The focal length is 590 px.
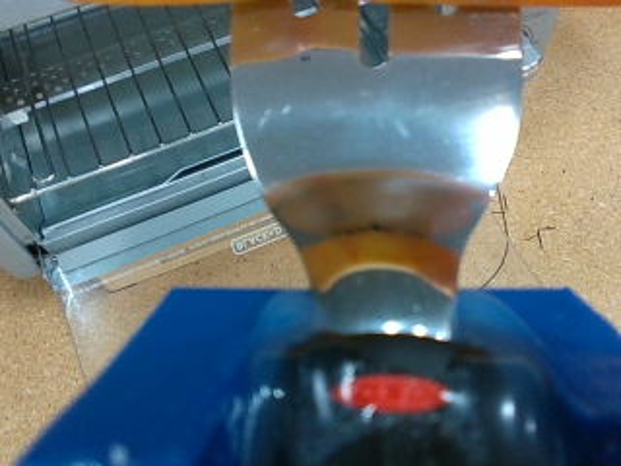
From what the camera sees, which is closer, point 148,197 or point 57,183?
point 57,183

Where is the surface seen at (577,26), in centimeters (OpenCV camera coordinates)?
(24.0, -19.3, 56.0)

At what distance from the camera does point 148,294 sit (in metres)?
0.445

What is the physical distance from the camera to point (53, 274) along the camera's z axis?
37.8 centimetres

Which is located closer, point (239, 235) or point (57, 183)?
point (57, 183)

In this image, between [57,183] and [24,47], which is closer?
[57,183]

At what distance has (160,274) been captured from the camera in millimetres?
452

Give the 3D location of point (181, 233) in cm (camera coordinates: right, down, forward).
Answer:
(-9.2, 0.1, 39.2)

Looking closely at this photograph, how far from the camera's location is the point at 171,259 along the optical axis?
43.9cm

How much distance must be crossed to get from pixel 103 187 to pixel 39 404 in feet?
0.515

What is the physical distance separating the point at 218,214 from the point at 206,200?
12 millimetres

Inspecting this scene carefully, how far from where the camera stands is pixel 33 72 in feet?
1.345

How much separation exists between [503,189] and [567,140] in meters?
0.075

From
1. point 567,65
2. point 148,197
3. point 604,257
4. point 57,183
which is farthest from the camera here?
point 567,65

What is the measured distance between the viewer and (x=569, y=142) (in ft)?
1.641

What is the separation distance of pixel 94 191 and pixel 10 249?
0.213ft

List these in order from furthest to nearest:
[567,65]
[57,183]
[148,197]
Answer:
[567,65]
[148,197]
[57,183]

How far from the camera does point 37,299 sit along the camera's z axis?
1.464 ft

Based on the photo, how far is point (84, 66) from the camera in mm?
403

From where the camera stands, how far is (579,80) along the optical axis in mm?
530

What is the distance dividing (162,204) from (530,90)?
1.111 ft

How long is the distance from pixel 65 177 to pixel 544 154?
368 mm

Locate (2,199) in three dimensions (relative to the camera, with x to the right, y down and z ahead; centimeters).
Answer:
(-17.5, -1.8, 33.0)
